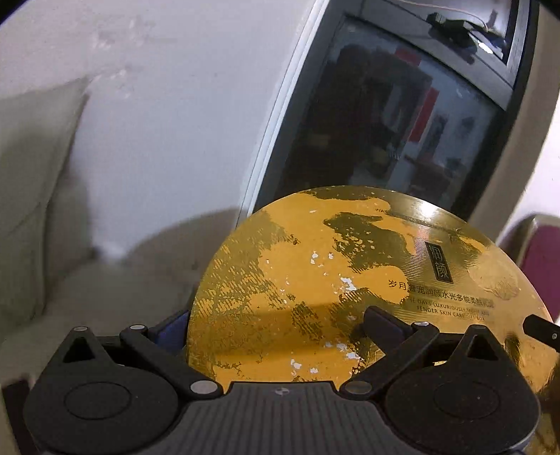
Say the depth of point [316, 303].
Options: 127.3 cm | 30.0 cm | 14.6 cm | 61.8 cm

14.6 cm

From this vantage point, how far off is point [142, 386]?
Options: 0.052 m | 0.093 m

0.052 m

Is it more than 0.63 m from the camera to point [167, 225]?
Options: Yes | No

No

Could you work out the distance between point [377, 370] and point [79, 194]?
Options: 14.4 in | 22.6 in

22.6 in

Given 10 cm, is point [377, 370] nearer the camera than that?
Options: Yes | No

Yes

